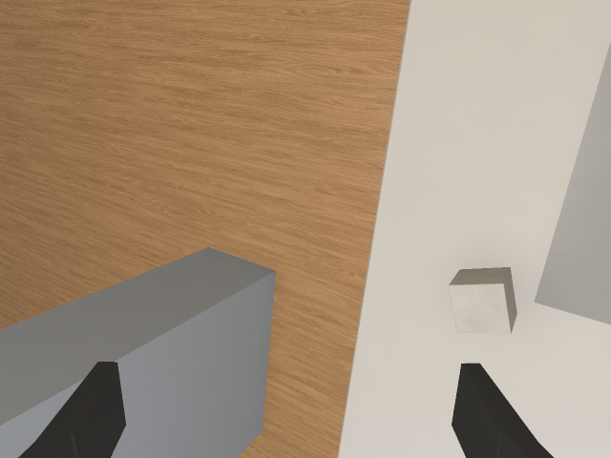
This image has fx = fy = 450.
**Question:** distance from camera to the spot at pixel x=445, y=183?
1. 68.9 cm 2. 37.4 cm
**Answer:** 2.

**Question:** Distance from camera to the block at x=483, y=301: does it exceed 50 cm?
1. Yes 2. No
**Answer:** 2.

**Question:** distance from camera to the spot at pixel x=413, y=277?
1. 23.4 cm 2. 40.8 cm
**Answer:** 2.

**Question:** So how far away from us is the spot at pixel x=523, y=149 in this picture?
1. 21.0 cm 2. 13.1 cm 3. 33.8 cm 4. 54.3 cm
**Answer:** 3.

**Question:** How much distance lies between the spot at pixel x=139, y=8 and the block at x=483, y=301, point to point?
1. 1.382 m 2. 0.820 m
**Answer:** 1.

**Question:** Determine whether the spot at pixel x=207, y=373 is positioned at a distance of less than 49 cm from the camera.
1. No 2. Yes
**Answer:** 1.

